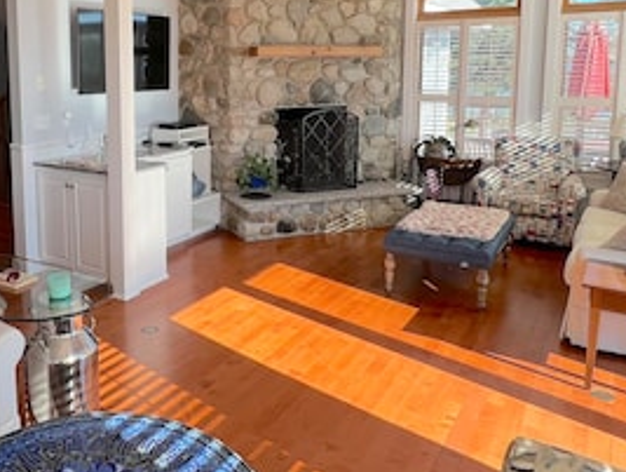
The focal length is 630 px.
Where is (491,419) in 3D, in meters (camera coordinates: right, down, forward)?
(0.74, 0.78, 3.20)

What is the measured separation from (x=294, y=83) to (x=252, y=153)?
0.83m

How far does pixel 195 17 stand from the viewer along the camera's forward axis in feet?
18.5

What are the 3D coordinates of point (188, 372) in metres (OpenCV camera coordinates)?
(-0.67, 0.68, 3.33)

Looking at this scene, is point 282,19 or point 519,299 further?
point 282,19

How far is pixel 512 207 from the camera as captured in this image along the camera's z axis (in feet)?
19.3

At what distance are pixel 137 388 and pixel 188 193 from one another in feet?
8.32

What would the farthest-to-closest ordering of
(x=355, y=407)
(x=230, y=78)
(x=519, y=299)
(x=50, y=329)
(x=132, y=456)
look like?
1. (x=230, y=78)
2. (x=519, y=299)
3. (x=355, y=407)
4. (x=50, y=329)
5. (x=132, y=456)

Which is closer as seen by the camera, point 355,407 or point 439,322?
point 355,407

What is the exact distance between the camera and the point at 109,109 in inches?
150

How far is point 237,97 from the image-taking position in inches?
225

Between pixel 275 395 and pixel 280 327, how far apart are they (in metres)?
0.77

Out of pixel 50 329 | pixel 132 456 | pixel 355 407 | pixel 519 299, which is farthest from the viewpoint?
pixel 519 299

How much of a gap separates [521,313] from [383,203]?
6.89 ft

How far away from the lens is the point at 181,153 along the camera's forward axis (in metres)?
5.11

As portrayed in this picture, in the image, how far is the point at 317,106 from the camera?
6.17 m

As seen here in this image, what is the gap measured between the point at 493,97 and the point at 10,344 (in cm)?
543

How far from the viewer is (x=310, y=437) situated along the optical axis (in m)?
2.91

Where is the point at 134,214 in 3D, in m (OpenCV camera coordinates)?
(-1.22, -0.15, 4.15)

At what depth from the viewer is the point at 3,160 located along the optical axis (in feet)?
19.7

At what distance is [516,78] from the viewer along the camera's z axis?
6.37 metres

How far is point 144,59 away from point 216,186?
4.61 feet
